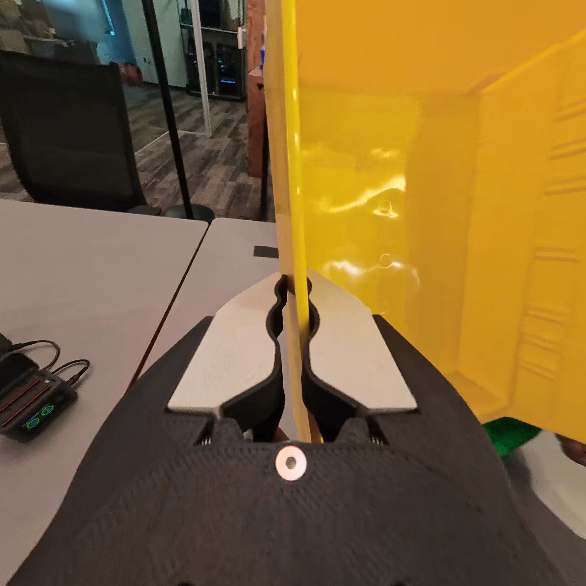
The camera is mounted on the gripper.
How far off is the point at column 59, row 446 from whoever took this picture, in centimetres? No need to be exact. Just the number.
33

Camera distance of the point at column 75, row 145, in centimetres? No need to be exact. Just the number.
88

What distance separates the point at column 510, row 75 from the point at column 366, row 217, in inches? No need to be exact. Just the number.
6

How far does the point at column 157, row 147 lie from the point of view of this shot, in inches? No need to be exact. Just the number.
119

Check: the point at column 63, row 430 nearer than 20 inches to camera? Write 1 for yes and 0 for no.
1

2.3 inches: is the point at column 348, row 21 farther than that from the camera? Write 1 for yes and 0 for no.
1

